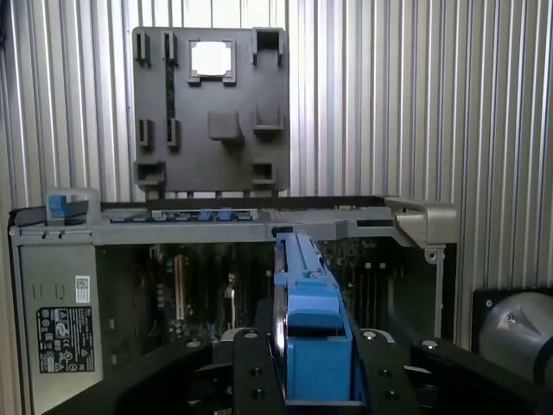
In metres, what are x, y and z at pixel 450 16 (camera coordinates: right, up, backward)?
(0.245, 0.275, -0.477)

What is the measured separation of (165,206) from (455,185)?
0.414m

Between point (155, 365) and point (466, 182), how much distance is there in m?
0.517

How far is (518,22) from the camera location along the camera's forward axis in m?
0.487

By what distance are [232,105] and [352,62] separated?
178mm

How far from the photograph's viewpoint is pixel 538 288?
1.697ft

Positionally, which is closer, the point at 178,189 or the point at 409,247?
the point at 409,247

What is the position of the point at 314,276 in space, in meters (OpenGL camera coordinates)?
(0.015, -0.027, -0.141)

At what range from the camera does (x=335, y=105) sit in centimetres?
47.5

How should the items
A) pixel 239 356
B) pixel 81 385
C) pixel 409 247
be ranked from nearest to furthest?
pixel 239 356 → pixel 81 385 → pixel 409 247

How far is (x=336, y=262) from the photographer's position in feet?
1.537

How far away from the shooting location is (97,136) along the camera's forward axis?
0.457 meters

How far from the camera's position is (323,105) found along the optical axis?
0.474 meters

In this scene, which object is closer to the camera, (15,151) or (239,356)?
(239,356)

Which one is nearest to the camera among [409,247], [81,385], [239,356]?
[239,356]

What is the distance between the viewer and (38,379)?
31.6cm

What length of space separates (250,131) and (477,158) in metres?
0.333

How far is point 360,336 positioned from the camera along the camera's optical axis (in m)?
0.112

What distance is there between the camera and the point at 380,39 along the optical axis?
1.552ft

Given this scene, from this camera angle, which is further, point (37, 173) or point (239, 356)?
point (37, 173)

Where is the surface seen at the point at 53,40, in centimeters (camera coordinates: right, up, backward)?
(-29.5, 22.6, -44.4)

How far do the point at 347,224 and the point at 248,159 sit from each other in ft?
0.635

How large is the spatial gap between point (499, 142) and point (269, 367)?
1.782 feet
